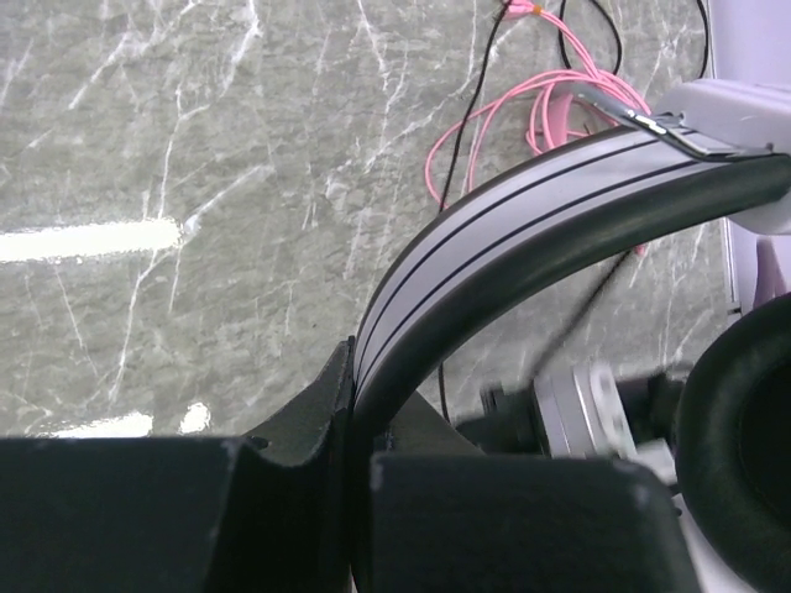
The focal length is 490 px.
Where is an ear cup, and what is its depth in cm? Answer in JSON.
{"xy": [734, 408], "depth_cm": 13.6}
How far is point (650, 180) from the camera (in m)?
0.072
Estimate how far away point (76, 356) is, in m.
0.401
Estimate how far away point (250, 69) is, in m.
0.451
